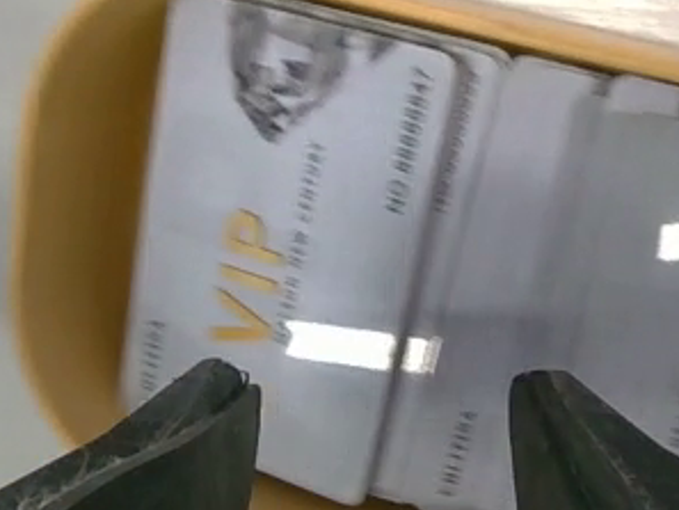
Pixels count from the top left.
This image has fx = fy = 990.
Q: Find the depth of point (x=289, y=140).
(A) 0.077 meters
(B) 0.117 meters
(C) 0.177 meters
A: C
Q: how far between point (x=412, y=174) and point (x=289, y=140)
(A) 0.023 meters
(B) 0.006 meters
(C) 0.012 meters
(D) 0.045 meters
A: A
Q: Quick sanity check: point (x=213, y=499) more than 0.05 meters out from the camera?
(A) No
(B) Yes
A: B
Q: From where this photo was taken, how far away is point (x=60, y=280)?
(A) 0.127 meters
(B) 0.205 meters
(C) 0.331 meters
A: B
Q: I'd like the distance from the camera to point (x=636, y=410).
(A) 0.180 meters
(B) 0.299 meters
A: A
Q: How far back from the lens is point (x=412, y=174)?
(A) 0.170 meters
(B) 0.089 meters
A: A
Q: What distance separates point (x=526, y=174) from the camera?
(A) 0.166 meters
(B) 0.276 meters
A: A
